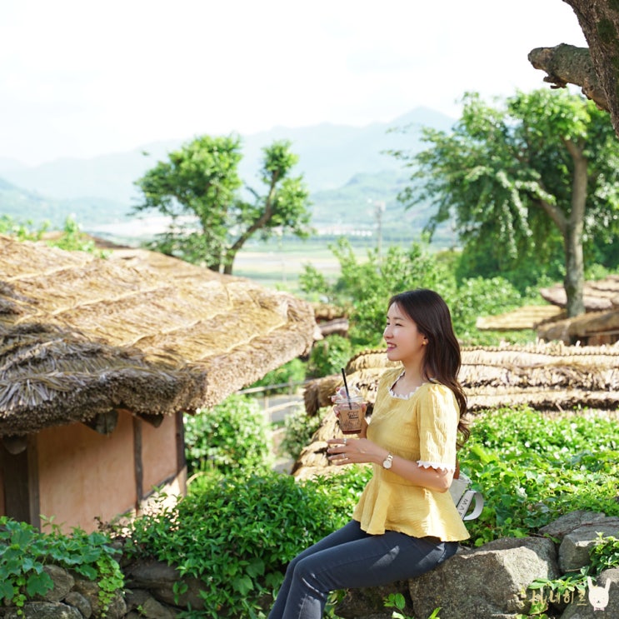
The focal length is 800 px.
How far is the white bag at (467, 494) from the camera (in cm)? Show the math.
Edges: (458, 475), (477, 517)
Physical span: about 20.5 cm
Span in pixels = sqrt((477 - 458)^2 + (517 - 475)^2) = 46 px
Distance from the camera = focal length * physical span / span in pixels = 800 * 20.5 / 46 = 356.5 cm
